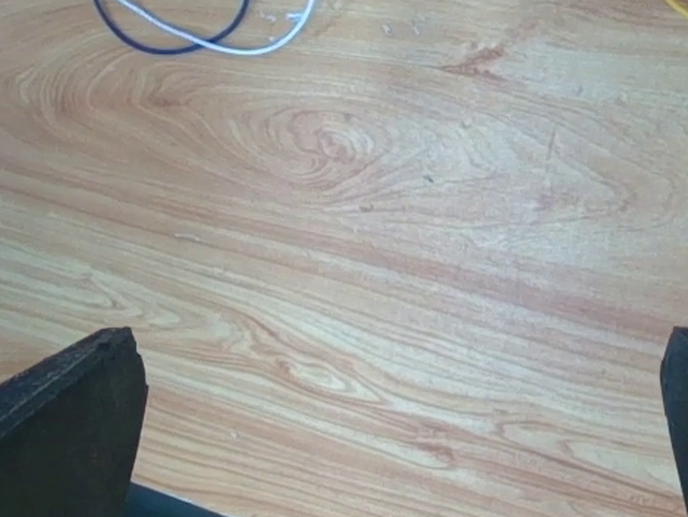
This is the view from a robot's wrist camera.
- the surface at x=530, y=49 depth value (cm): 31.5
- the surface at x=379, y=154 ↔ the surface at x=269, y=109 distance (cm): 5.0
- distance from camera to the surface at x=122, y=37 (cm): 39.2
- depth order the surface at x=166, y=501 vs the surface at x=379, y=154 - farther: surface at x=166, y=501
